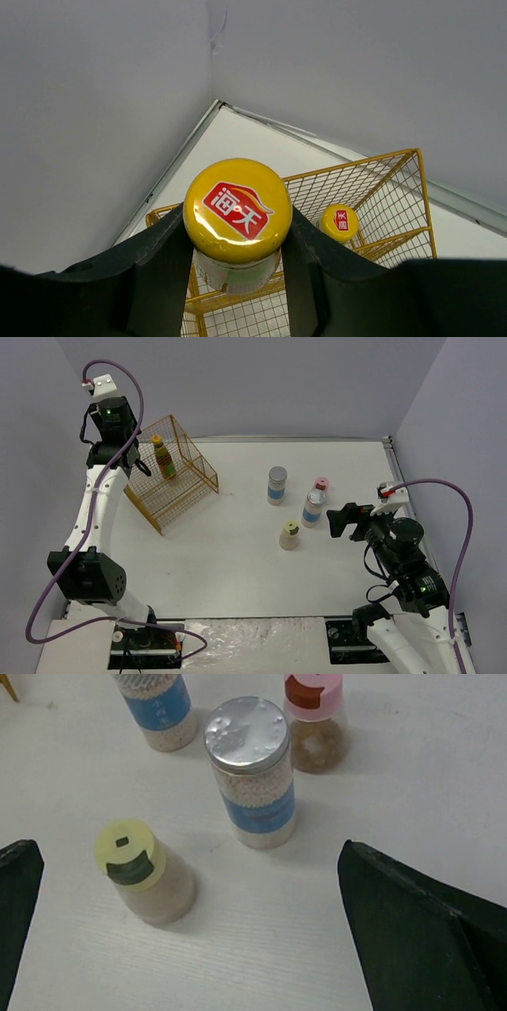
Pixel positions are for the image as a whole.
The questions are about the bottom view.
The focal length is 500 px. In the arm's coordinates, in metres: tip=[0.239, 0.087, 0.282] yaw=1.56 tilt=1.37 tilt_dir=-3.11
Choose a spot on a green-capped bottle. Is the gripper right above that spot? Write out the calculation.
Green-capped bottle: pixel (144, 871)
Spot straight below the gripper: (270, 978)
Gap right in the image ≈ -0.076 m
Gap up in the image ≈ 0.062 m
Image right, in the arm's axes = (cos(yaw), sin(yaw)) = (cos(1.56), sin(1.56)) = (0.011, 1.000)
Image up, in the arm's axes = (-sin(yaw), cos(yaw)) = (-1.000, 0.011)
Move = gap right × image right + gap up × image up = -0.076 × (0.011, 1.000) + 0.062 × (-1.000, 0.011) = (-0.063, -0.075) m
Target = tip + move = (0.239, 0.087) + (-0.063, -0.075) = (0.176, 0.012) m
Length of the move = √((-0.063)² + (-0.075)²) = 0.098 m
Lined up (within 0.02 m)? 0.098 ≥ 0.02, so no
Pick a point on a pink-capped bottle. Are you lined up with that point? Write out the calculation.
Pink-capped bottle: pixel (315, 713)
Spot straight below the gripper: (270, 978)
Gap right in the image ≈ 0.058 m
Gap up in the image ≈ 0.189 m
Image right, in the arm's axes = (cos(yaw), sin(yaw)) = (cos(1.56), sin(1.56)) = (0.011, 1.000)
Image up, in the arm's axes = (-sin(yaw), cos(yaw)) = (-1.000, 0.011)
Move = gap right × image right + gap up × image up = 0.058 × (0.011, 1.000) + 0.189 × (-1.000, 0.011) = (-0.188, 0.060) m
Target = tip + move = (0.239, 0.087) + (-0.188, 0.060) = (0.051, 0.147) m
Length of the move = √((-0.188)² + 0.060²) = 0.197 m
Lined up (within 0.02 m)? 0.197 ≥ 0.02, so no
